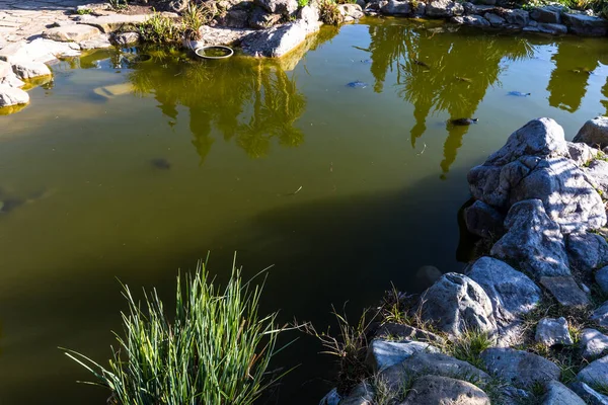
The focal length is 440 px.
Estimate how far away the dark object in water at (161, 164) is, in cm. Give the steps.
Edges: (151, 162), (171, 165)
Physical size ~ 23.7 cm
Size in pixels = sqrt((171 - 151)**2 + (165 - 162)**2) = 20 px
Distance from the camera = focal length * physical size / size in pixels = 440 * 23.7 / 20 = 521.4 cm
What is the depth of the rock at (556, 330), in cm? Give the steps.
Edges: (534, 337), (572, 337)
Physical size ~ 24.4 cm
Size in pixels = 572 - 534 = 38 px
Distance from the camera = focal length * physical size / size in pixels = 440 * 24.4 / 38 = 282.5 cm
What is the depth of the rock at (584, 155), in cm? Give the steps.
Edges: (568, 151), (598, 151)
Physical size ~ 30.9 cm
Size in pixels = 598 - 568 = 30 px
Distance from the camera = focal length * physical size / size in pixels = 440 * 30.9 / 30 = 453.2 cm
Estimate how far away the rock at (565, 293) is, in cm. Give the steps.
Edges: (540, 277), (590, 302)
Physical size ~ 40.8 cm
Size in pixels = sqrt((590 - 540)**2 + (302 - 277)**2) = 56 px
Distance from the camera = focal length * physical size / size in pixels = 440 * 40.8 / 56 = 320.6 cm
